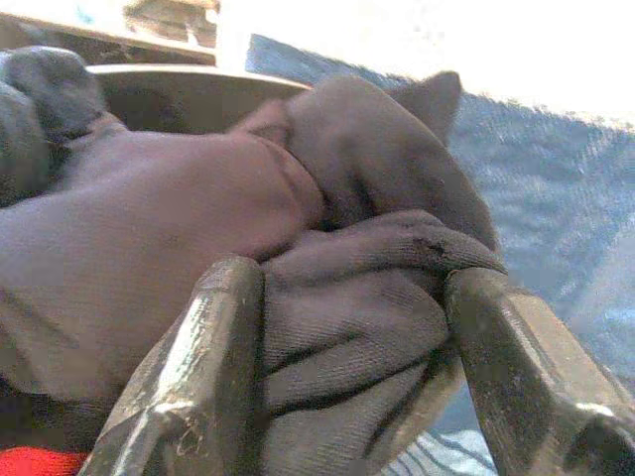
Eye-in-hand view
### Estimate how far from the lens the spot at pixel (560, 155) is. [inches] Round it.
10 in.

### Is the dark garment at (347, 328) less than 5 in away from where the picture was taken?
Yes.

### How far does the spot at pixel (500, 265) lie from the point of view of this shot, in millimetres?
94 mm.

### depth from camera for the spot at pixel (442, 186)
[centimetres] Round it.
12 cm.

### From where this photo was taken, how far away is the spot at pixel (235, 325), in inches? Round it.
3 in.

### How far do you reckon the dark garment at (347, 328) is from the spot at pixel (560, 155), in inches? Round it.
9 in.

